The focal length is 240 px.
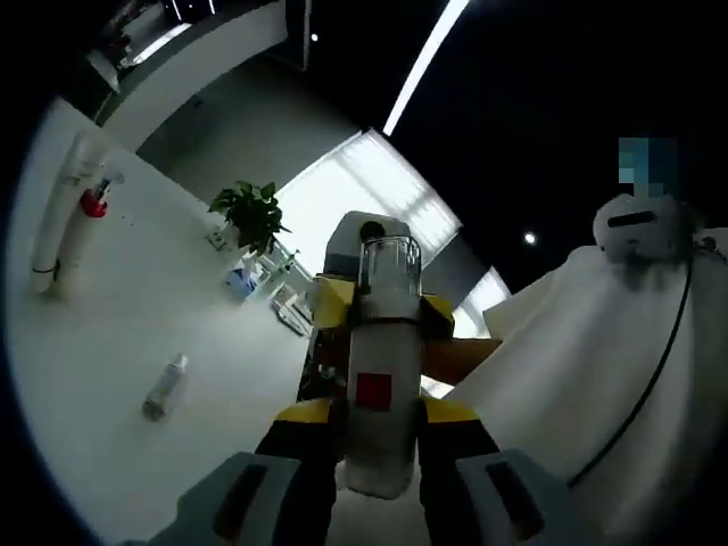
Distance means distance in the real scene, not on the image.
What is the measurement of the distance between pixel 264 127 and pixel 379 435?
3.102 m

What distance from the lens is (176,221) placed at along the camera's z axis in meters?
0.616

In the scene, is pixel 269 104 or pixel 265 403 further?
pixel 269 104

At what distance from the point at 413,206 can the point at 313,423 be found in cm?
278.9

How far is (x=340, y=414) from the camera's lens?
3.79 inches

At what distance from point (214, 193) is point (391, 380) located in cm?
284.2

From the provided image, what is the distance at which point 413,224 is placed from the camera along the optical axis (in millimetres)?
2654

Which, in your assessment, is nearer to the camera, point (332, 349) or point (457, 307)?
point (332, 349)

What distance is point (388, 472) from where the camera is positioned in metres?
0.080

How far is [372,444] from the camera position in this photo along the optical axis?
0.084 m

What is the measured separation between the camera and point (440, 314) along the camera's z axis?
0.105 metres

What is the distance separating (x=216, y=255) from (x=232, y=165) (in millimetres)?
2004

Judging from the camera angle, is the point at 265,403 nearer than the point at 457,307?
Yes

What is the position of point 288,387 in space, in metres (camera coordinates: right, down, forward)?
(-0.212, 0.245, 0.530)

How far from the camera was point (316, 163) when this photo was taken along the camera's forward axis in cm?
233.8

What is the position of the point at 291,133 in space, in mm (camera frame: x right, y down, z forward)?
(-953, -1770, 2238)

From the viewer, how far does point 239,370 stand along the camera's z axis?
406mm

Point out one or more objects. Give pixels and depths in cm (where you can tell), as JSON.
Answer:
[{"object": "white table", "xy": [114, 330]}, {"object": "potted plant", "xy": [253, 211], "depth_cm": 89.9}, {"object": "clear cap", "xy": [385, 264]}, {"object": "tall white tube", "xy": [57, 211]}, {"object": "red-capped bottle", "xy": [87, 222]}, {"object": "small bottle", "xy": [165, 387]}]
